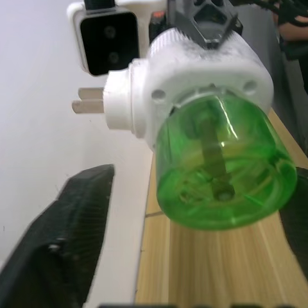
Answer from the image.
Find the distance between the surface at column 162, row 112 and the camera. Report lengths in inches. Just the number.
3.9

Find the distance between the bottle at column 226, row 170 and the camera. Report lengths in inches. Just the number.
2.9

Find the distance between the surface at column 90, row 37 and the camera. Report lengths in inches. Just the number.
6.8

Find the distance between the surface at column 286, row 221 and the camera. Report lengths in inches. Just the number.
3.3

Find the distance between the surface at column 210, row 29 and the camera. Report lengths in inches. Just the number.
3.8

Find the distance between the surface at column 189, row 276 and the camera. Report lengths in inches. Just the number.
13.7

How far off is the surface at column 73, row 219 from whoever took this picture? Report lengths in inches. Just the number.
2.6

Say the depth of the surface at column 157, row 245. Report lengths in inches. Just the number.
16.2

